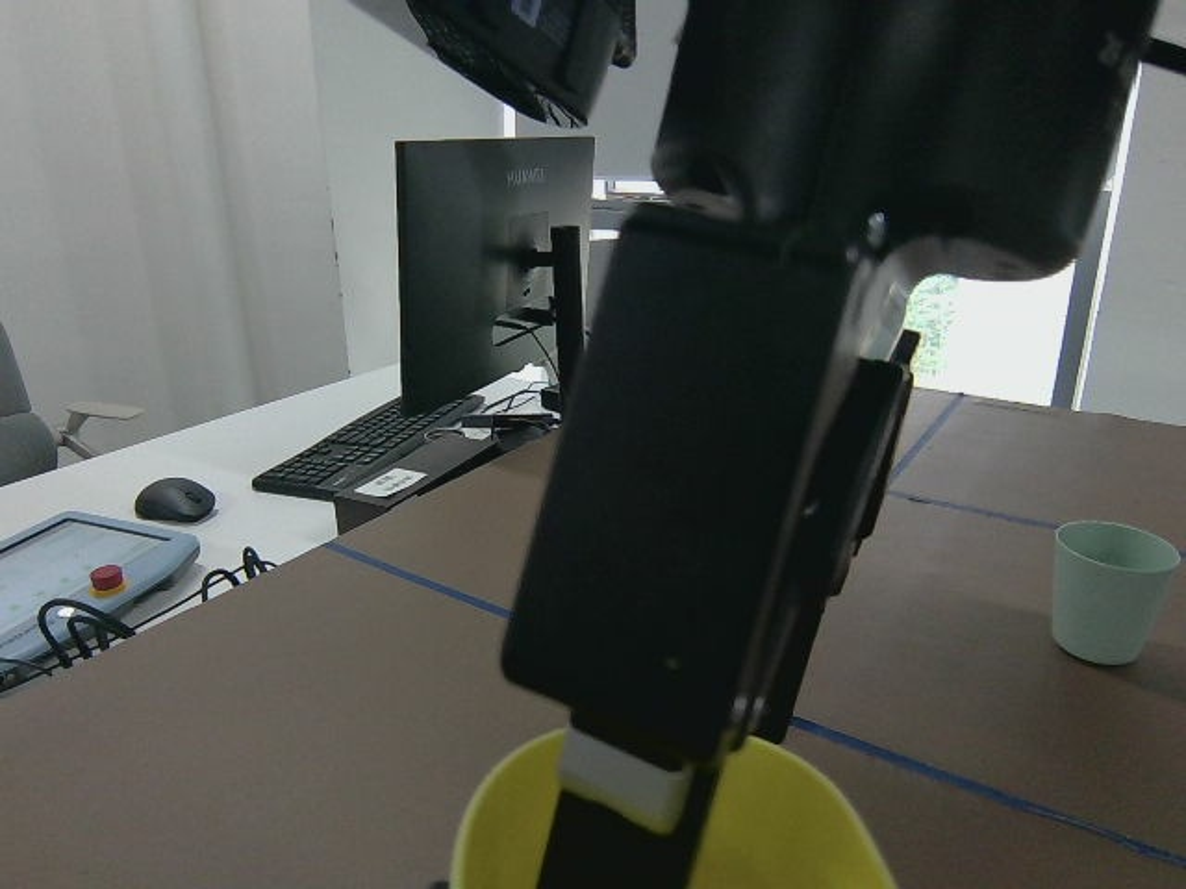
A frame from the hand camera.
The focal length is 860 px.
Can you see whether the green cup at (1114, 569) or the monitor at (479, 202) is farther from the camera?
It would be the monitor.
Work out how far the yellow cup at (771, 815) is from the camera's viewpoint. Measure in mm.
It's roughly 195 mm from the lens.
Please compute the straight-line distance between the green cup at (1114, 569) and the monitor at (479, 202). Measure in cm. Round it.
The distance is about 79 cm.
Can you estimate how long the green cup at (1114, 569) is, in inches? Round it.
I make the green cup at (1114, 569) about 4 in.
